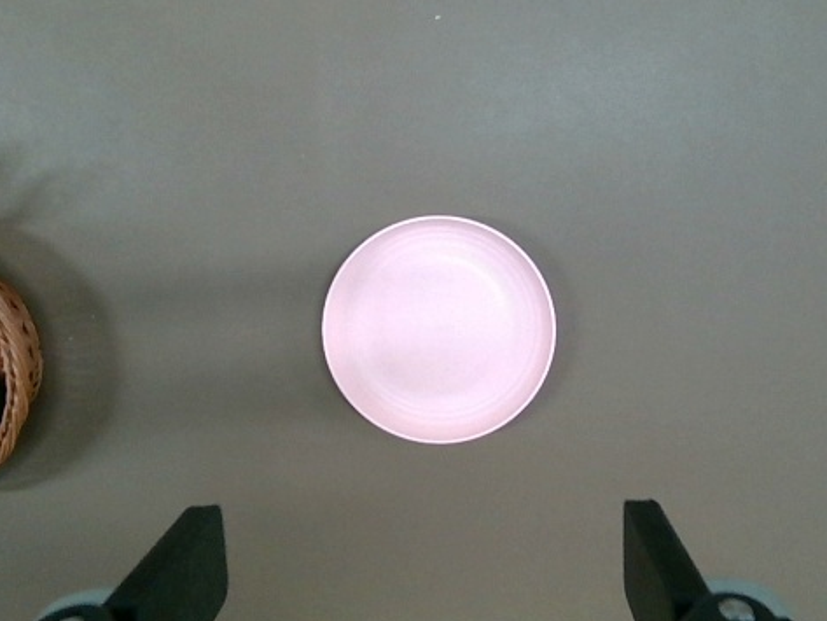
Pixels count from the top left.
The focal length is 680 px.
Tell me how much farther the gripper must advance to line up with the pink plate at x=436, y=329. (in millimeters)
The pink plate at x=436, y=329: 418 millimeters.

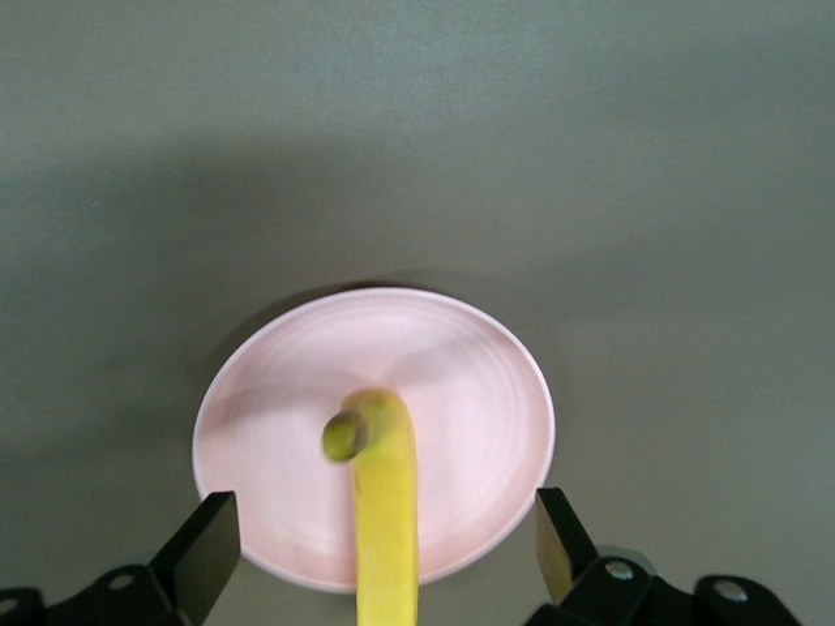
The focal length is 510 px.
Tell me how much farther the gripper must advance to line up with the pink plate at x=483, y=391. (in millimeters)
The pink plate at x=483, y=391: 120 millimeters.

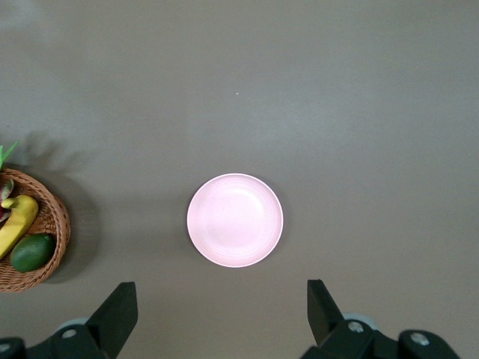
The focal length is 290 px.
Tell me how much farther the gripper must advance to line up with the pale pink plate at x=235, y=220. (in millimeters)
The pale pink plate at x=235, y=220: 438 millimeters.

